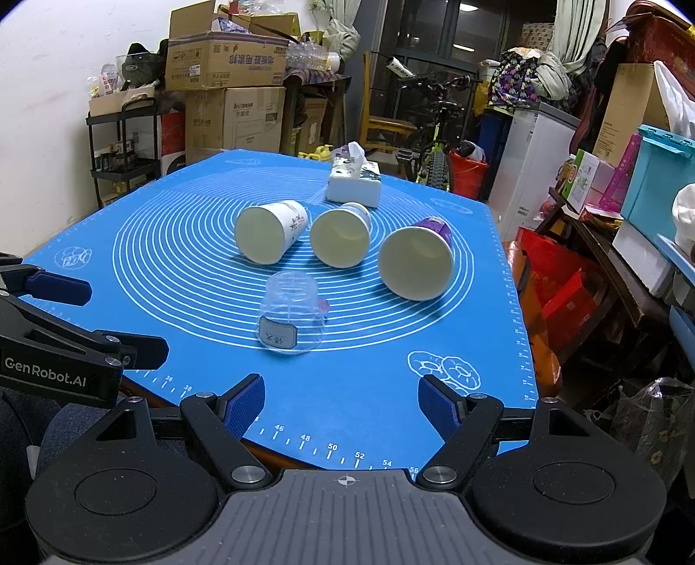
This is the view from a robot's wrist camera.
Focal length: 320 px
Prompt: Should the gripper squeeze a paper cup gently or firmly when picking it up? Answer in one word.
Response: Gently

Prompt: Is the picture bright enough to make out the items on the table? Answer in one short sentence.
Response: Yes, the tabletop is well lit and its items are clear.

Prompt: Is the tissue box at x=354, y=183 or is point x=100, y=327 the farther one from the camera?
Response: tissue box at x=354, y=183

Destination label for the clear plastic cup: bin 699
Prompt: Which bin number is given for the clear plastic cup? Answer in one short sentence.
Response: The clear plastic cup should go in bin 699.

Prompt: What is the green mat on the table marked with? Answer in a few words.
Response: The mat is blue, with white markings.

